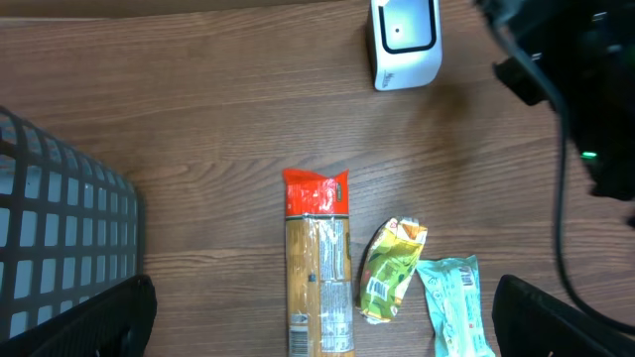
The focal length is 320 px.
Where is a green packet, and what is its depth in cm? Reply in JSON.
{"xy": [398, 242], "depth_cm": 40.7}
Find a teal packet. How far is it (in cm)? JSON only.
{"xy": [448, 274], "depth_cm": 41.6}
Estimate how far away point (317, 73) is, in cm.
49.4
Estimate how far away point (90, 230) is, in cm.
31.6
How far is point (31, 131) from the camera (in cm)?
26.2
